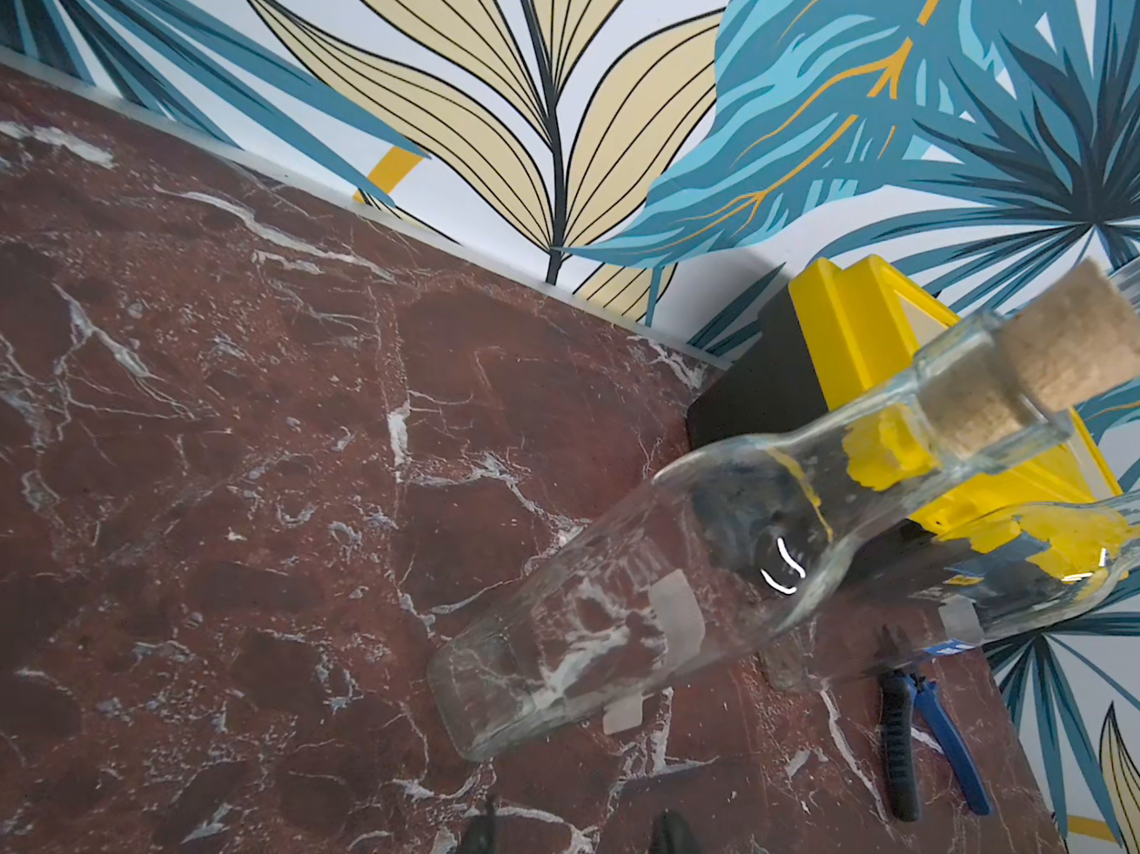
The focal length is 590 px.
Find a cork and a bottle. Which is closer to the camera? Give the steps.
Cork: at (1078, 343), depth ~ 10.5 cm
Bottle: at (725, 546), depth ~ 15.4 cm
Depths: 10.5 < 15.4
Closer: cork
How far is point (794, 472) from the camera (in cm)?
14.5
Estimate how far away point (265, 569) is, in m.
0.271
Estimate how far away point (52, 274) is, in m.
0.274
